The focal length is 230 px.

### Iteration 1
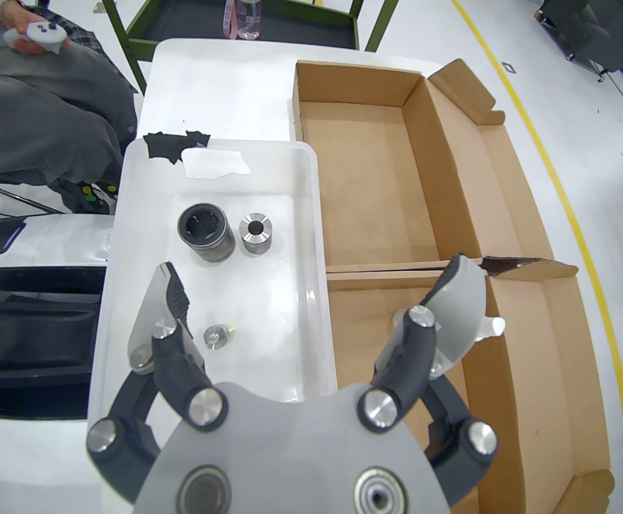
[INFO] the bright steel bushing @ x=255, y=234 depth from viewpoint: 29.2 cm

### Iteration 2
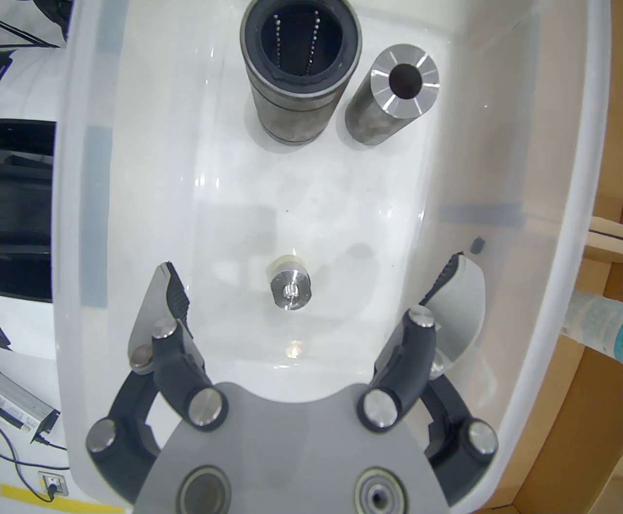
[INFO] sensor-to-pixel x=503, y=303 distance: 11.0 cm
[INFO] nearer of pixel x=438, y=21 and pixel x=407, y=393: pixel x=407, y=393
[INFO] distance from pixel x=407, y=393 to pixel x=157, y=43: 21.1 cm
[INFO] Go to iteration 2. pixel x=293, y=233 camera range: 17.4 cm
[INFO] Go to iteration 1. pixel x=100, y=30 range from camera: 116.6 cm
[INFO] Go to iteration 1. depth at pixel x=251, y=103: 39.0 cm
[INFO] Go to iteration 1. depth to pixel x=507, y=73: 158.3 cm
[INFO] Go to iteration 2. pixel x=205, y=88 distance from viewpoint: 15.3 cm
